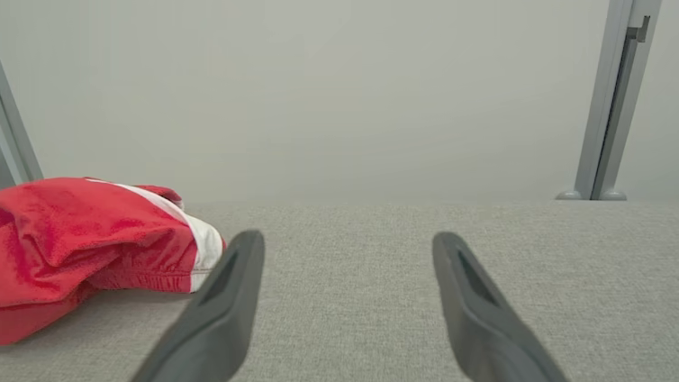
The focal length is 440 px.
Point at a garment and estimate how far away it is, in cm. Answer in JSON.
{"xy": [84, 234], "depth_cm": 27.1}
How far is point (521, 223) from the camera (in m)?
0.378
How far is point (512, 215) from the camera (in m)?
0.395
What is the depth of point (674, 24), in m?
0.584
